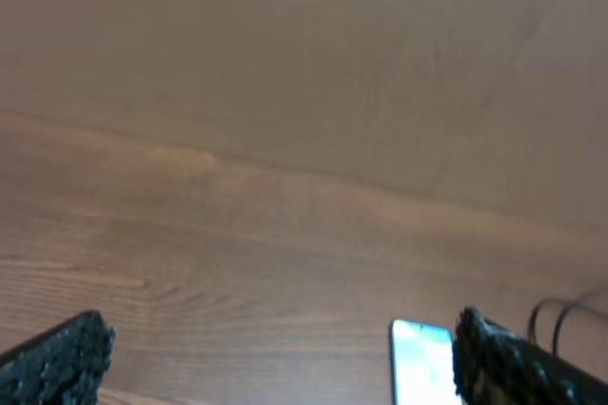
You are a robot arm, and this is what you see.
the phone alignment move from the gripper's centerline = Right by 6.1 inches, down by 10.5 inches.
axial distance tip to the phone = 8.9 inches.
